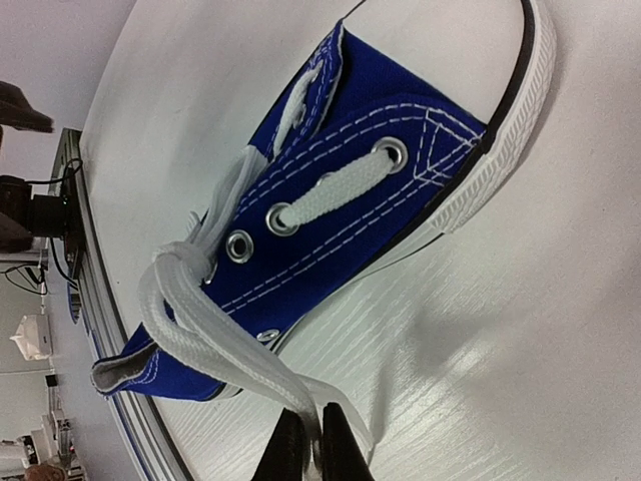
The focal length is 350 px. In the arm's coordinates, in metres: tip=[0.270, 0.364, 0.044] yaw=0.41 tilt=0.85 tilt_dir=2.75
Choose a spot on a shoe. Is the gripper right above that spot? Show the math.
Shoe: pixel (397, 130)
Spot straight below the gripper: (389, 377)
Offset right in the image ≈ 0.028 m
Offset up in the image ≈ 0.077 m
Image right, in the arm's axes = (cos(yaw), sin(yaw)) = (cos(0.41), sin(0.41)) = (0.917, 0.399)
Image up, in the arm's axes = (-sin(yaw), cos(yaw)) = (-0.399, 0.917)
Move = offset right * image right + offset up * image up = 0.028 * (0.917, 0.399) + 0.077 * (-0.399, 0.917) = (-0.005, 0.082) m
New position = tip + move = (0.270, 0.364) + (-0.005, 0.082) = (0.265, 0.446) m
Length of the move = sqrt((-0.005)^2 + 0.082^2) = 0.082 m
Lined up (within 0.02 m)? 0.082 >= 0.02, so no
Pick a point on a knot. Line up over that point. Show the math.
Knot: pixel (187, 253)
Spot straight below the gripper: (389, 377)
Offset right in the image ≈ -0.027 m
Offset up in the image ≈ 0.048 m
Image right, in the arm's axes = (cos(yaw), sin(yaw)) = (cos(0.41), sin(0.41)) = (0.917, 0.399)
Image up, in the arm's axes = (-sin(yaw), cos(yaw)) = (-0.399, 0.917)
Move = offset right * image right + offset up * image up = -0.027 * (0.917, 0.399) + 0.048 * (-0.399, 0.917) = (-0.044, 0.033) m
New position = tip + move = (0.270, 0.364) + (-0.044, 0.033) = (0.226, 0.397) m
Length of the move = sqrt((-0.044)^2 + 0.033^2) = 0.055 m
Already lined up (within 0.02 m)? 0.055 >= 0.02, so no
